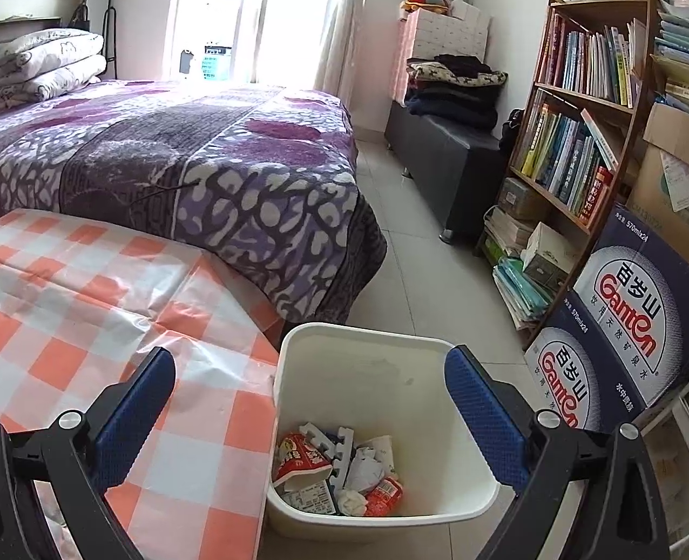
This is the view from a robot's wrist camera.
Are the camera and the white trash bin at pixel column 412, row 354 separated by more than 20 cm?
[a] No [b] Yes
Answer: b
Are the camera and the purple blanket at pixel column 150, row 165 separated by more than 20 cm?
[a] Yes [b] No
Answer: a
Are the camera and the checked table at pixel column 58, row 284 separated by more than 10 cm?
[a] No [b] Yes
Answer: b
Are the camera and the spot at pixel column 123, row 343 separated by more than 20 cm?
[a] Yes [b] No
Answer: a
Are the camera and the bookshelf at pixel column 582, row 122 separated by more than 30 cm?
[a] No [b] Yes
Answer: b
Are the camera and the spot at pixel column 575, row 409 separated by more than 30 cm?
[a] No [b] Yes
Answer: b
